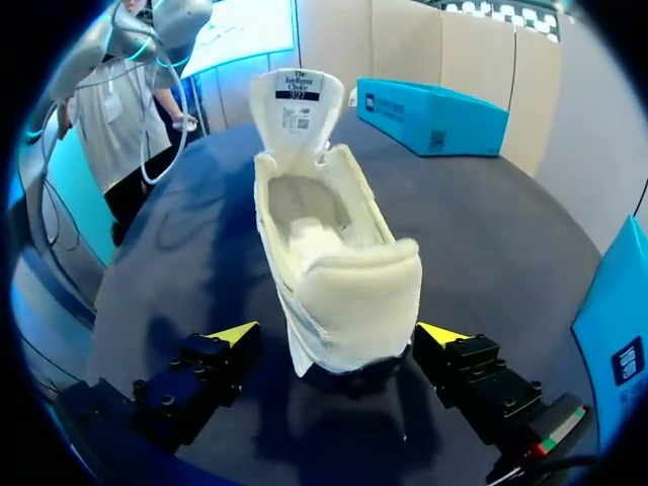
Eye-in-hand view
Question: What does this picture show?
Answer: A white shoe with its tongue standing up sits between two yellow-tipped gripper fingers over a dark tabletop, with blue boxes and a person in the background.

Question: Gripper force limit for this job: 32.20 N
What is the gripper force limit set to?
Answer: 32.20 N

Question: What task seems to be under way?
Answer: Handling or picking up a shoe

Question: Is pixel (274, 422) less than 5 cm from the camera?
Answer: No

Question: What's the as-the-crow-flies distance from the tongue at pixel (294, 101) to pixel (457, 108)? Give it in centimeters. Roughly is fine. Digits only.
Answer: 36

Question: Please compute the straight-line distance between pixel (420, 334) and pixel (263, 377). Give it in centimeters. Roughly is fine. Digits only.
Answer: 13

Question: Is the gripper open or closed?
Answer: Open, with its fingers apart

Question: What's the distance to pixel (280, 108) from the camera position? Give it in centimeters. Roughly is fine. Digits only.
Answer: 14

